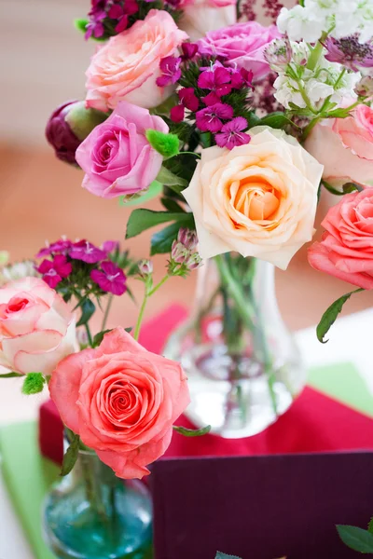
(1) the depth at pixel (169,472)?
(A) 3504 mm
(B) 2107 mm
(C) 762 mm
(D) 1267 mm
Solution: (C) 762 mm
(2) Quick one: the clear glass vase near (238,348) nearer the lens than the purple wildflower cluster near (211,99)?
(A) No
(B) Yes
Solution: (A) No
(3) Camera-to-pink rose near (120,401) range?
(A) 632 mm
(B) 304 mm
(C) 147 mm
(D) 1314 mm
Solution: (A) 632 mm
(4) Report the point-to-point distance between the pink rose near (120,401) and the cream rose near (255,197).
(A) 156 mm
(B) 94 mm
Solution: (A) 156 mm
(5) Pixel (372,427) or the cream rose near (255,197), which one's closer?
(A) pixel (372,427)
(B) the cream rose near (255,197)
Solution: (B) the cream rose near (255,197)
